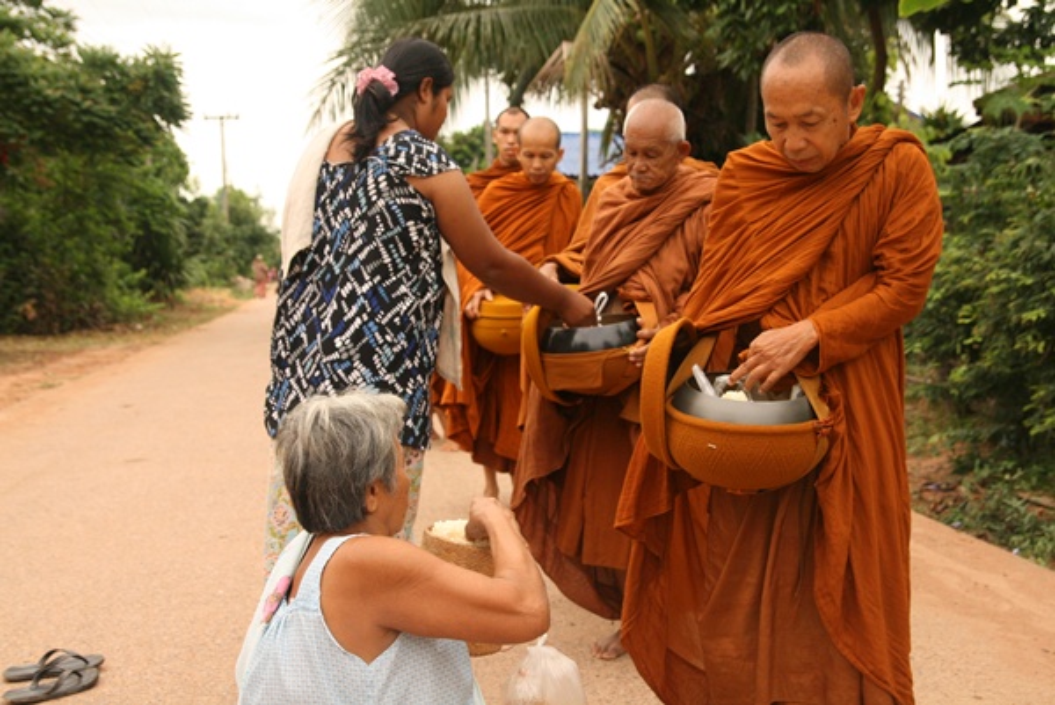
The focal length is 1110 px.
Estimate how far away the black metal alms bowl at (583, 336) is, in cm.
375.8
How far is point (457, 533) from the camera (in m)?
3.175
